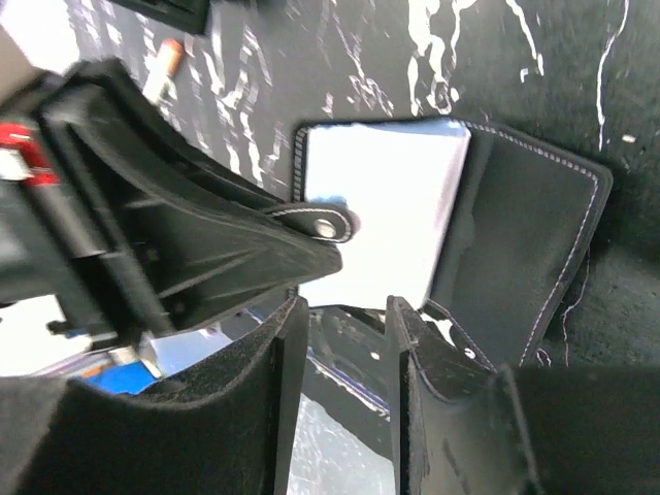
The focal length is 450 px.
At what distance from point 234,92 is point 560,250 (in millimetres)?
269

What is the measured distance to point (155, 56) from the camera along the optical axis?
17.21 inches

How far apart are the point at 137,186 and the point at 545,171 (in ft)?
0.52

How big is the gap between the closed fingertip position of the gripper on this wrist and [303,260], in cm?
5.5

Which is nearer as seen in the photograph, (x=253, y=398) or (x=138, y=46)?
(x=253, y=398)

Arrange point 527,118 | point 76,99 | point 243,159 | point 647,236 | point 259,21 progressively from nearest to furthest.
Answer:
point 76,99 → point 647,236 → point 527,118 → point 259,21 → point 243,159

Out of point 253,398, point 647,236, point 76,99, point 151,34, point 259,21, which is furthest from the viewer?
point 151,34

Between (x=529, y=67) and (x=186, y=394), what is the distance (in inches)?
7.06

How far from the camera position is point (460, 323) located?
24.9 cm

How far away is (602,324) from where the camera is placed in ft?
0.61

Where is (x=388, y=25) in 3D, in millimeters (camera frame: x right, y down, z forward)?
(30, -113, 226)

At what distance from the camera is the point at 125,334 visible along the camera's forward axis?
0.18 meters

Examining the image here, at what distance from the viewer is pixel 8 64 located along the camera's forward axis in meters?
0.15

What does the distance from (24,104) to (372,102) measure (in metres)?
0.16

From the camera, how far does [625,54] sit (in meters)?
0.15

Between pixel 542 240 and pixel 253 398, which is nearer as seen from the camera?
pixel 253 398

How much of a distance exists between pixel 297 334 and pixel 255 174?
257 millimetres

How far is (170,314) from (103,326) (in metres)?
0.03

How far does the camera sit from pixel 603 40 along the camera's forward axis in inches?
6.12

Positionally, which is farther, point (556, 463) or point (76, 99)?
point (76, 99)

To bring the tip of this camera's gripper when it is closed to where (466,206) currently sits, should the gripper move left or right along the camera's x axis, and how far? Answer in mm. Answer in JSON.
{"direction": "right", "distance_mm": 64}

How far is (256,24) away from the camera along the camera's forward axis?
307 millimetres

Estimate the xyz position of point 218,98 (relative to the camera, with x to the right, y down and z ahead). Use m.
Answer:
(-0.091, -0.122, 0.376)

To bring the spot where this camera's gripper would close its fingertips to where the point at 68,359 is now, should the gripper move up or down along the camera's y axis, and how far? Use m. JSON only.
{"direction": "down", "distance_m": 0.162}

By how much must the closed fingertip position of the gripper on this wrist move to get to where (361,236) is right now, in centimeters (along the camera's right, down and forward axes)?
(0.9, -2.4, 5.1)

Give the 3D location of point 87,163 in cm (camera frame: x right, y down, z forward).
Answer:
(-7.5, -2.6, 14.6)

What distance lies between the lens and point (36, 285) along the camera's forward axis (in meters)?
0.17
